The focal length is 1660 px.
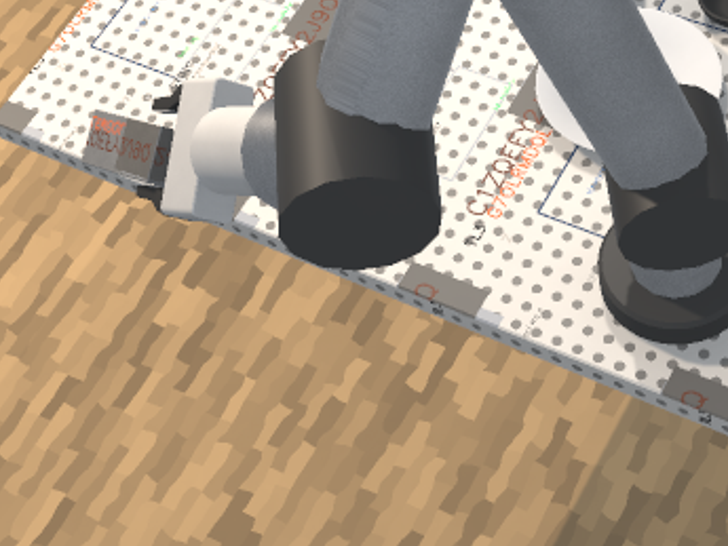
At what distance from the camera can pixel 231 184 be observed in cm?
113.6

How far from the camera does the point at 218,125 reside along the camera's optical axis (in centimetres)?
113.8

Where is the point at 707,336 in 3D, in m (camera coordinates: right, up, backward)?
(0.294, -0.054, -1.409)

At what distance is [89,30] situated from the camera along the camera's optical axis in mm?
1741

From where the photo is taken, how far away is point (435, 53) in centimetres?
101.4

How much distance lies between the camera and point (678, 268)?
1.333 m

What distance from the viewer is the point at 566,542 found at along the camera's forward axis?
2.181m

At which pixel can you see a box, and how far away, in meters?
(129, 148), 1.246 meters

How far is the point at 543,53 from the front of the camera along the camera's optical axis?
1137 millimetres

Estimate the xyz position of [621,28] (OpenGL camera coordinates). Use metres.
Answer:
(0.176, 0.168, -1.124)

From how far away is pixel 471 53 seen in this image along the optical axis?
1631mm
